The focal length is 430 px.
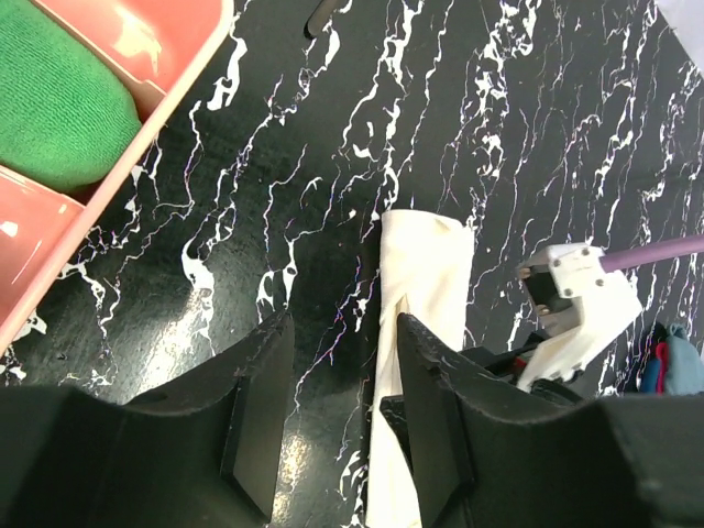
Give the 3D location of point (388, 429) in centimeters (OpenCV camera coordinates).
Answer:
(2.8, 13.0, 34.3)

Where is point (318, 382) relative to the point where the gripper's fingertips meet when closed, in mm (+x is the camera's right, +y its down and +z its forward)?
(-24, 66, 172)

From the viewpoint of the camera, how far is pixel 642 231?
56.8 centimetres

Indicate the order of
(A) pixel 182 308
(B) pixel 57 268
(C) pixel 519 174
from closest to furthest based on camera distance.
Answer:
(B) pixel 57 268 < (A) pixel 182 308 < (C) pixel 519 174

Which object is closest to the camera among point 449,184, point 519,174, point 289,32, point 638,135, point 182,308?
point 182,308

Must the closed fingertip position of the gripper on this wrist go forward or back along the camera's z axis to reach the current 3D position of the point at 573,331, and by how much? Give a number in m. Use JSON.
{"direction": "forward", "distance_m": 0.049}

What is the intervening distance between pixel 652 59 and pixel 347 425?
60.5cm

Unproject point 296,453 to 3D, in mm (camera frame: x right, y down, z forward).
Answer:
(-42, 137, 315)

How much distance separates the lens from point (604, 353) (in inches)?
20.97

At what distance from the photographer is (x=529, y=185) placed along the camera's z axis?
0.44 meters

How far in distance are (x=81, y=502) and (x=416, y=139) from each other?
0.35 metres

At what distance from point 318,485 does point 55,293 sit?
225mm

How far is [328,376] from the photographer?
326mm

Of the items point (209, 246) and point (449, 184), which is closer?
point (209, 246)

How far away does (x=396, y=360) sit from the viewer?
34.3cm

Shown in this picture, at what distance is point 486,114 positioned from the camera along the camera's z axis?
0.40m

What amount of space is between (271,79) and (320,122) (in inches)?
1.75

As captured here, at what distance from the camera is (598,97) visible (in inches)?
19.54

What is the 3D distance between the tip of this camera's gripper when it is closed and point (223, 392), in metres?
0.07

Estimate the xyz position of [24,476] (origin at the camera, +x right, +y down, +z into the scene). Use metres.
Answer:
(-0.025, 0.016, 0.033)

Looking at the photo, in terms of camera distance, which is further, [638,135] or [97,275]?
[638,135]

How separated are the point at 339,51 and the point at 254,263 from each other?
6.64 inches

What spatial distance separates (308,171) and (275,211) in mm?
39

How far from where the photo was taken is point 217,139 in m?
0.27

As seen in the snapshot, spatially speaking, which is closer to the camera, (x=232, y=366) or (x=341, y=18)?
(x=232, y=366)

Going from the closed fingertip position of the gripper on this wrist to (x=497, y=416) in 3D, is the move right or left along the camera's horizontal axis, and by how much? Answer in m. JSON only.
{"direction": "right", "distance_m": 0.024}

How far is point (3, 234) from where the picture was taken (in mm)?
200
